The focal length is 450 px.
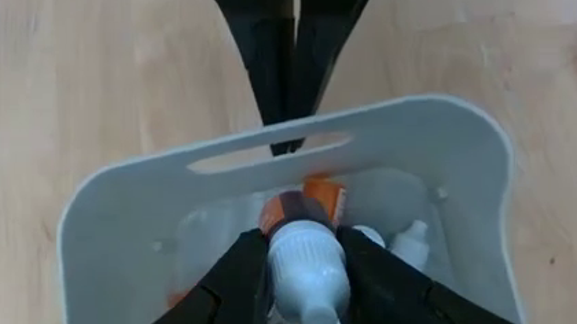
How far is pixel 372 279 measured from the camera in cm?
7.9

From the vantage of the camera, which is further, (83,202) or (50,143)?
(50,143)

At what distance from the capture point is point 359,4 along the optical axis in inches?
5.20

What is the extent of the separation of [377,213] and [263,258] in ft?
0.338

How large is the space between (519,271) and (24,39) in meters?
0.271

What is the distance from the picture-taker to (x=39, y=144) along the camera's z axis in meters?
0.225

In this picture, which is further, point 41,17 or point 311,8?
point 41,17

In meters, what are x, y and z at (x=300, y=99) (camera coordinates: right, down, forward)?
(0.004, -0.021, 0.150)

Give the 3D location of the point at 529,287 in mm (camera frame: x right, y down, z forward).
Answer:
(97, 51, 186)

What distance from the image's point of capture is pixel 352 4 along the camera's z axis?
0.131 meters

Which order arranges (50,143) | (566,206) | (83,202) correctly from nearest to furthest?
(83,202), (566,206), (50,143)

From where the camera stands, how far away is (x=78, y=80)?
228 millimetres

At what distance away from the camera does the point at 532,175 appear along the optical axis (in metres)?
0.193

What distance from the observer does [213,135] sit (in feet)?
0.702

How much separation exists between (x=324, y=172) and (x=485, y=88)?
84 millimetres

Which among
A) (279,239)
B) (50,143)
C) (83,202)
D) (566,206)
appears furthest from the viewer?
(50,143)

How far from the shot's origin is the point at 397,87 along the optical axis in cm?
20.7

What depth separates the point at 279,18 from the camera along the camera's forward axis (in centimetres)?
14.2

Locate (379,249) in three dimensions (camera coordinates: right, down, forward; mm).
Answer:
(19, 18, 93)

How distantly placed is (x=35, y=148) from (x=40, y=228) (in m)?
0.042

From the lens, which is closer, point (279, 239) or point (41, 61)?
point (279, 239)

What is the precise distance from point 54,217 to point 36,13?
0.116 metres

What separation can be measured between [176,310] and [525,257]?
168 millimetres
